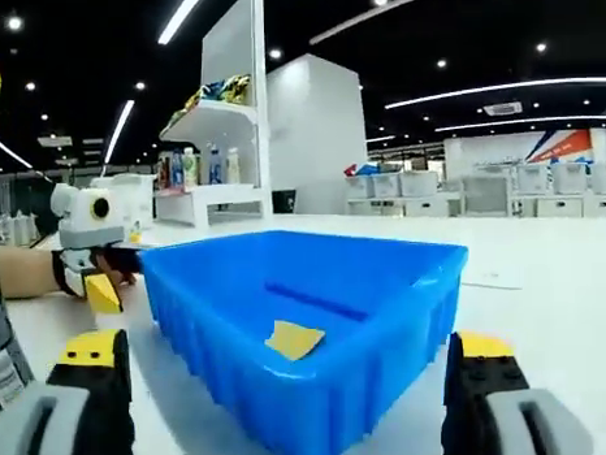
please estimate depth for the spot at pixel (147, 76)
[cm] Estimated at 317.7 centimetres.
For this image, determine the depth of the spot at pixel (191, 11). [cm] I'd say 170.7 centimetres.
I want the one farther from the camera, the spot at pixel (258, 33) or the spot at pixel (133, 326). The more distant is the spot at pixel (258, 33).
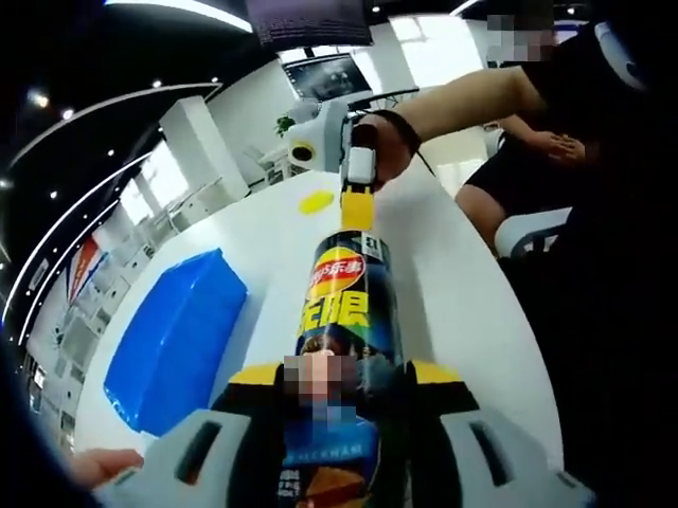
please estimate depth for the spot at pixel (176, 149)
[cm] Estimated at 302.2 centimetres.
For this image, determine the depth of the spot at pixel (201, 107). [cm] I'd say 295.3 centimetres.
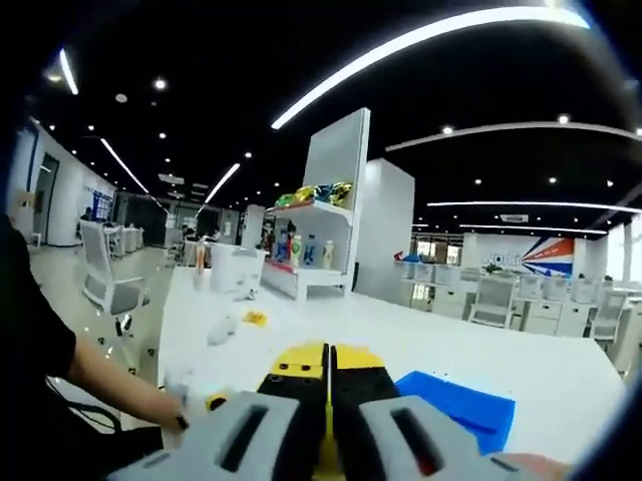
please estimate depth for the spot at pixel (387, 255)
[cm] Estimated at 315.4 centimetres.
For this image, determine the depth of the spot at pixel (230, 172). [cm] I'd say 469.7 centimetres.
